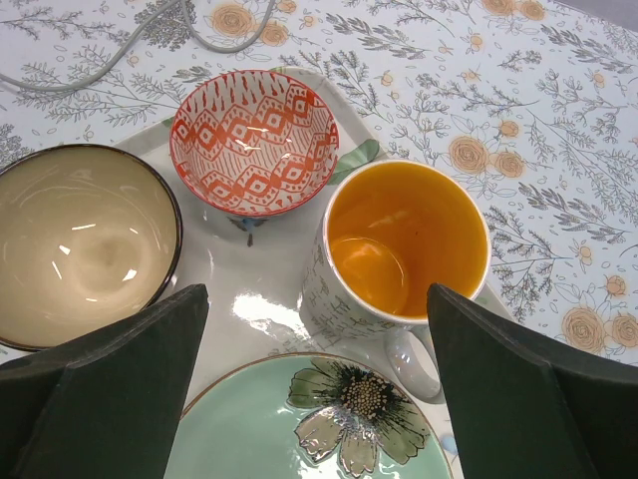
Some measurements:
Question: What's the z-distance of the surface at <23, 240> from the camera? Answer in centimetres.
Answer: 25.4 centimetres

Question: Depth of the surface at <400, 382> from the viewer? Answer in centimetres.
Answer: 25.9 centimetres

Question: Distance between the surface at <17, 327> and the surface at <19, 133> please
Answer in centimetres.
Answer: 18.4 centimetres

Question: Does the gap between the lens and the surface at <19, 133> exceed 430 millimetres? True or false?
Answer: False

